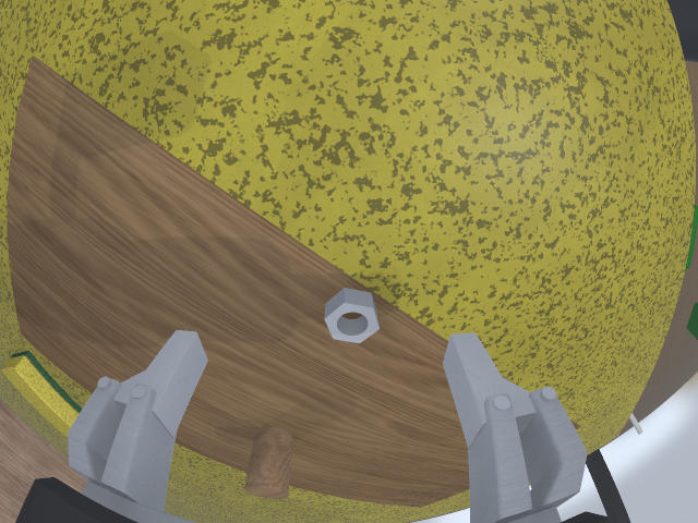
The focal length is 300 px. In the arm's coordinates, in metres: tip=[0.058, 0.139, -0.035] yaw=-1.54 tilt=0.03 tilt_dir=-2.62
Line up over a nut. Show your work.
Nut: pixel (351, 326)
Spot straight below the gripper: (324, 297)
Offset right in the image ≈ 0.011 m
Offset up in the image ≈ -0.011 m
Image right, in the arm's axes = (cos(yaw), sin(yaw)) = (cos(-1.54), sin(-1.54)) = (0.031, -1.000)
Image up, in the arm's axes = (-sin(yaw), cos(yaw)) = (1.000, 0.031)
Move = offset right * image right + offset up * image up = 0.011 * (0.031, -1.000) + (-0.011) * (1.000, 0.031) = (-0.011, -0.011) m
Target = tip + move = (0.058, 0.139) + (-0.011, -0.011) = (0.047, 0.128) m
Distance to move = sqrt((-0.011)^2 + (-0.011)^2) = 0.016 m
Lined up before the move (within 0.02 m)? 0.016 < 0.02, so yes
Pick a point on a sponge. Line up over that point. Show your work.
Sponge: pixel (44, 390)
Spot straight below the gripper: (324, 297)
Offset right in the image ≈ -0.280 m
Offset up in the image ≈ -0.109 m
Image right, in the arm's axes = (cos(yaw), sin(yaw)) = (cos(-1.54), sin(-1.54)) = (0.031, -1.000)
Image up, in the arm's axes = (-sin(yaw), cos(yaw)) = (1.000, 0.031)
Move = offset right * image right + offset up * image up = -0.280 * (0.031, -1.000) + (-0.109) * (1.000, 0.031) = (-0.118, 0.277) m
Target = tip + move = (0.058, 0.139) + (-0.118, 0.277) = (-0.060, 0.416) m
Distance to move = sqrt((-0.118)^2 + 0.277^2) = 0.301 m
Lined up before the move (within 0.02 m)? 0.301 >= 0.02, so no
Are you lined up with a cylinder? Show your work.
Cylinder: pixel (269, 463)
Spot straight below the gripper: (324, 297)
Offset right in the image ≈ -0.039 m
Offset up in the image ≈ -0.110 m
Image right, in the arm's axes = (cos(yaw), sin(yaw)) = (cos(-1.54), sin(-1.54)) = (0.031, -1.000)
Image up, in the arm's axes = (-sin(yaw), cos(yaw)) = (1.000, 0.031)
Move = offset right * image right + offset up * image up = -0.039 * (0.031, -1.000) + (-0.110) * (1.000, 0.031) = (-0.111, 0.036) m
Target = tip + move = (0.058, 0.139) + (-0.111, 0.036) = (-0.053, 0.175) m
Distance to move = sqrt((-0.111)^2 + 0.036^2) = 0.117 m
Lined up (within 0.02 m)? 0.117 >= 0.02, so no
